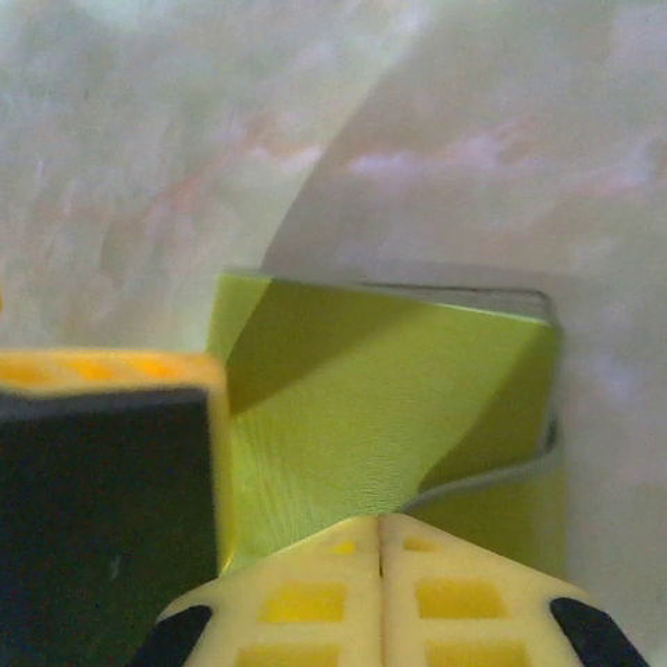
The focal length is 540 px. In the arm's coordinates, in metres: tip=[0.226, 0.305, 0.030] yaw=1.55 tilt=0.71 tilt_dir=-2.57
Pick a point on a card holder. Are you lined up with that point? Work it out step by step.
Card holder: pixel (395, 375)
Where the gripper would land, going straight down: (423, 523)
Offset right in the picture ≈ 0.001 m
Offset up in the picture ≈ 0.029 m
Picture right, in the arm's axes = (cos(yaw), sin(yaw)) = (cos(1.55), sin(1.55)) = (0.021, 1.000)
Picture up, in the arm's axes = (-sin(yaw), cos(yaw)) = (-1.000, 0.021)
Move = offset right × picture right + offset up × picture up = 0.001 × (0.021, 1.000) + 0.029 × (-1.000, 0.021) = (-0.029, 0.002) m
Goal = tip + move = (0.226, 0.305) + (-0.029, 0.002) = (0.197, 0.307) m
Distance to move = √((-0.029)² + 0.002²) = 0.029 m
Lined up (within 0.02 m)? 0.029 ≥ 0.02, so no
